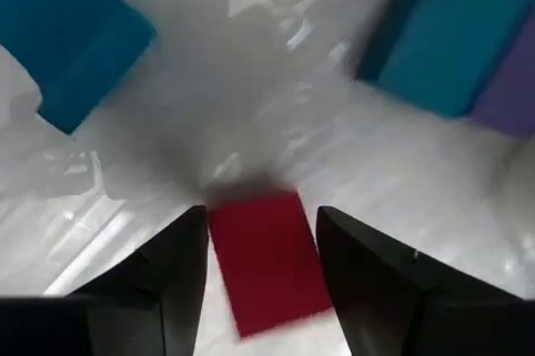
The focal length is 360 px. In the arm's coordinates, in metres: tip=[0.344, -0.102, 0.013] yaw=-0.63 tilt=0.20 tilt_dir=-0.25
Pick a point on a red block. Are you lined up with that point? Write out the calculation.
Red block: at (270, 258)
Where the gripper would land: (256, 224)
Offset right in the image: about 0.004 m
Offset up in the image: about -0.008 m
Image right, in the arm's axes = (cos(yaw), sin(yaw)) = (cos(-0.63), sin(-0.63)) = (0.808, -0.589)
Image up, in the arm's axes = (-sin(yaw), cos(yaw)) = (0.589, 0.808)
Move = offset right * image right + offset up * image up = 0.004 * (0.808, -0.589) + (-0.008) * (0.589, 0.808) = (-0.001, -0.009) m
Target = tip + move = (0.344, -0.102) + (-0.001, -0.009) = (0.343, -0.111) m
Length of the move = sqrt((-0.001)^2 + (-0.009)^2) = 0.009 m
Lined up (within 0.02 m)? 0.009 < 0.02, so yes
